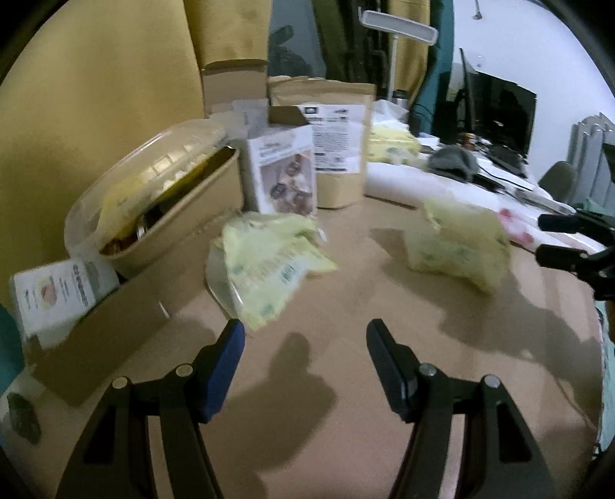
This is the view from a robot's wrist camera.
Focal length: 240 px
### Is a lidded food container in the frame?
Yes

